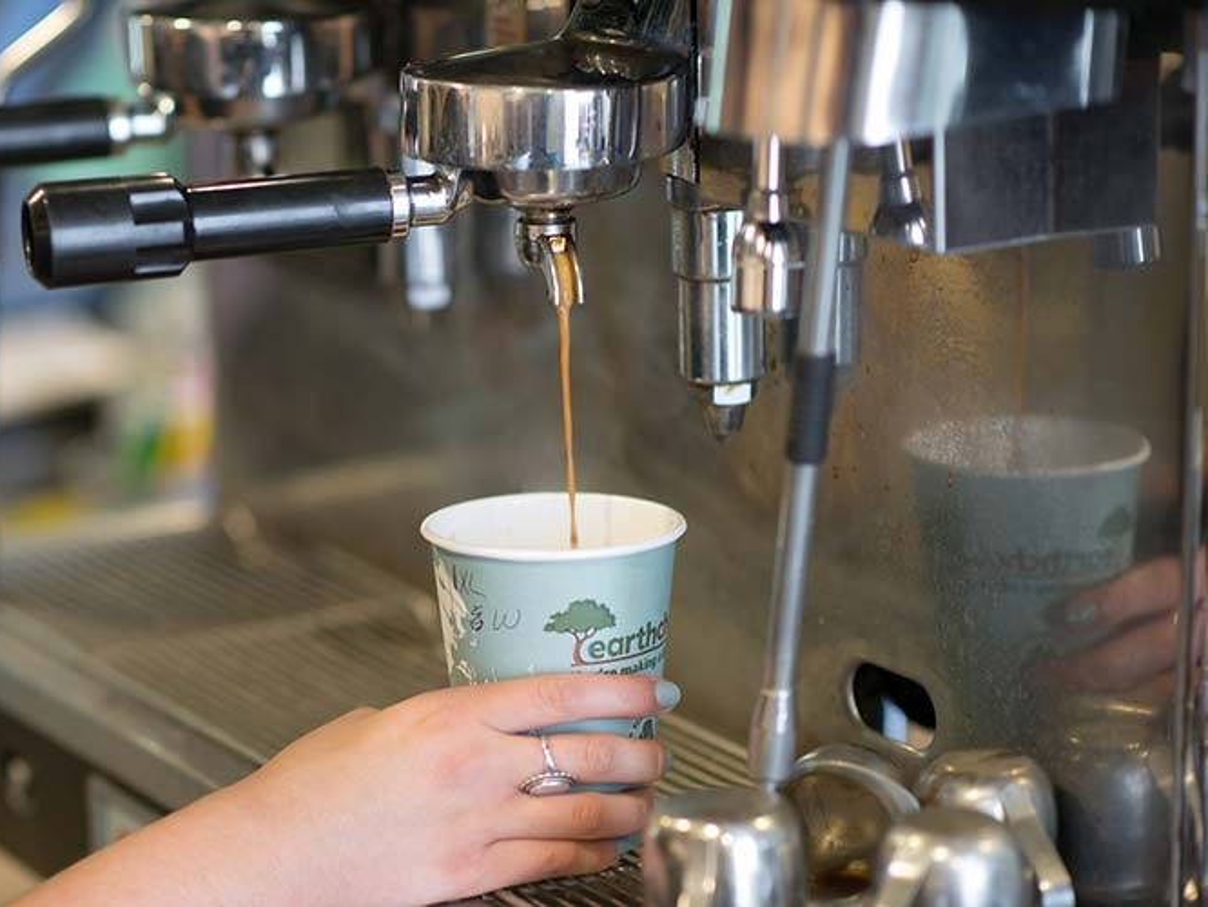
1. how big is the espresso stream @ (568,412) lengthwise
7.6 centimetres.
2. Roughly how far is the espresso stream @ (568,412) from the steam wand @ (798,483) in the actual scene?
16.1 centimetres.
